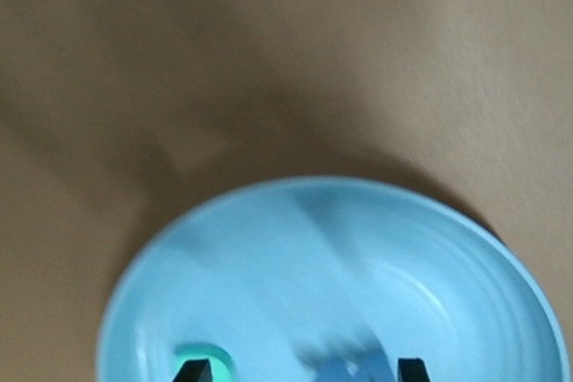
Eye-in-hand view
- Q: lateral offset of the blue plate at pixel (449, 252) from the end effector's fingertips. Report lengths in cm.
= right 5.5
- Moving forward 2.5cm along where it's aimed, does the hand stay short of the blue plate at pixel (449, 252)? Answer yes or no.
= Yes.
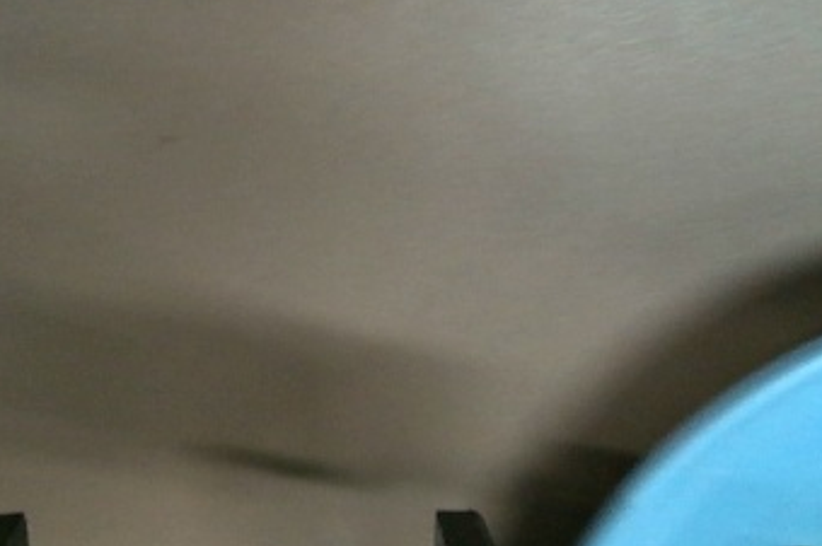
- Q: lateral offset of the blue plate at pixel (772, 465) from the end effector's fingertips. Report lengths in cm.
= right 10.2
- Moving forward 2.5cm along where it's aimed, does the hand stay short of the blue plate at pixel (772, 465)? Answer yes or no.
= No.
